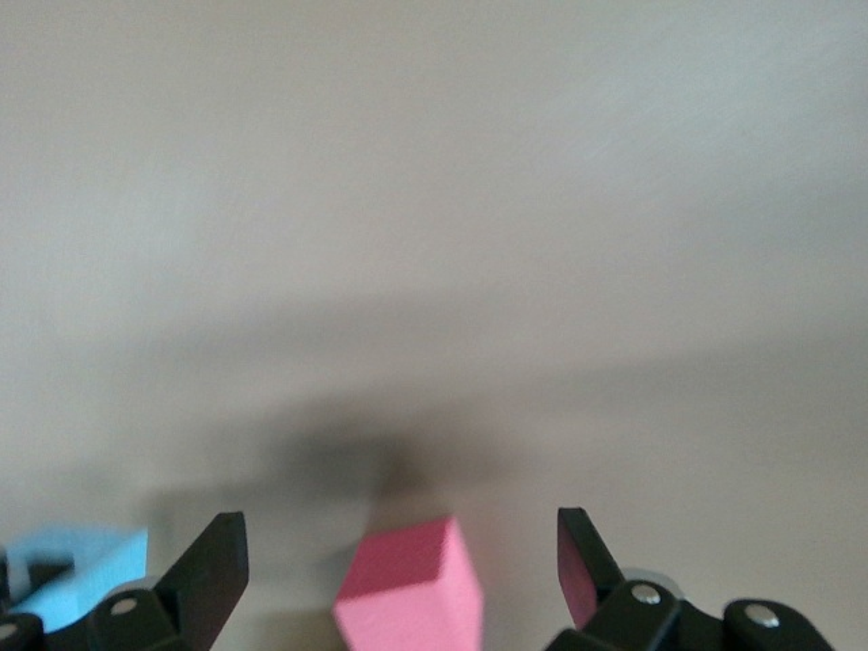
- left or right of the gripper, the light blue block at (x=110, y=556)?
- Should be left.
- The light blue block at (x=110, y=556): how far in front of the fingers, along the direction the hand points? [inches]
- 4.5 in.
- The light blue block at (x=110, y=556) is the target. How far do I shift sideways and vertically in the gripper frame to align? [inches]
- It's 6.6 in to the left and 3.1 in down in the gripper's frame.
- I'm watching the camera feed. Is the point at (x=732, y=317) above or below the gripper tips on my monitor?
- The point at (x=732, y=317) appears above the gripper tips in the picture.
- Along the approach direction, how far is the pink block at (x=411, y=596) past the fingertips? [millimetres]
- About 78 mm.
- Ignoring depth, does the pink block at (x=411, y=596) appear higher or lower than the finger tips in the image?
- The pink block at (x=411, y=596) is lower in the image.
